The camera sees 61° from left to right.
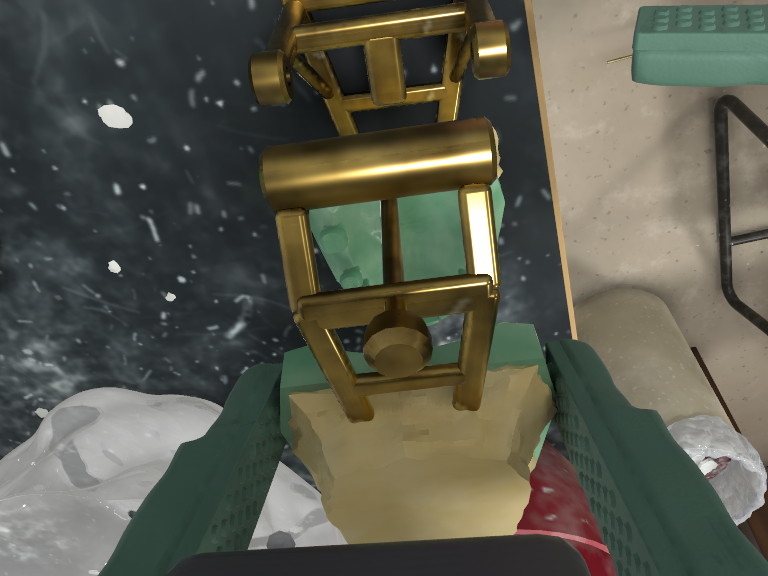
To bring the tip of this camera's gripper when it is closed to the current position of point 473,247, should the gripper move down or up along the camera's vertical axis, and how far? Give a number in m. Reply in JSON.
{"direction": "up", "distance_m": 0.031}

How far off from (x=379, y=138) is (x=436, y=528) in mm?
90

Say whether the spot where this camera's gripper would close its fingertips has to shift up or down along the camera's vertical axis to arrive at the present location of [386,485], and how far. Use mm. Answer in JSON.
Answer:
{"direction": "down", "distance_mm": 18}

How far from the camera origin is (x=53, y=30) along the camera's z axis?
0.652 ft

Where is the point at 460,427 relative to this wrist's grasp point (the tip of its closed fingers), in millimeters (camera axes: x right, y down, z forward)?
(8, 5, -32)

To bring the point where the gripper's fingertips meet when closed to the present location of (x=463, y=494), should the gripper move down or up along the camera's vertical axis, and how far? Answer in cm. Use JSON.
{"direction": "down", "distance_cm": 2.1}

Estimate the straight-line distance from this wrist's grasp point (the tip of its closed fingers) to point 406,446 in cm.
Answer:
3.5

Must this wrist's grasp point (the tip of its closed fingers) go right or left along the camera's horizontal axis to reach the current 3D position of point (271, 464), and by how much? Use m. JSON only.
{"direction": "left", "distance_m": 0.033}

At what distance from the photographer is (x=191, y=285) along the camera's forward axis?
0.26 meters

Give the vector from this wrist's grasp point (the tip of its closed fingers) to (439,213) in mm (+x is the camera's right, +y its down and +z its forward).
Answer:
(10, -49, 49)

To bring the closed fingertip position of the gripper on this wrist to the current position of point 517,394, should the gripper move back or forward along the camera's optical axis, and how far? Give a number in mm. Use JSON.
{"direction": "back", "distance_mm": 29}

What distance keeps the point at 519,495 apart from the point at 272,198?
83mm

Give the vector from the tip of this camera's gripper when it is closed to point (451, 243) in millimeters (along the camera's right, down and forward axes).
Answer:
(15, -39, 53)

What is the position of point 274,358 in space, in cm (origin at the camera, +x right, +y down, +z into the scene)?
(-4.8, 3.1, 28.8)

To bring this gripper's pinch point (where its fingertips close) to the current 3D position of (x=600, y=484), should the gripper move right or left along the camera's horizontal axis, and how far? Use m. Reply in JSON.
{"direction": "right", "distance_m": 0.030}

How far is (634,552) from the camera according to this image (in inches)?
3.80

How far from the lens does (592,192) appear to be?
1.15 metres

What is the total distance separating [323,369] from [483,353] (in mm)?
31

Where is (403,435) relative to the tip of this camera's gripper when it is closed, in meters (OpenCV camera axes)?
(-0.004, 0.007, -0.032)

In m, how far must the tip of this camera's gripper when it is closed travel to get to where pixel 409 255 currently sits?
0.07
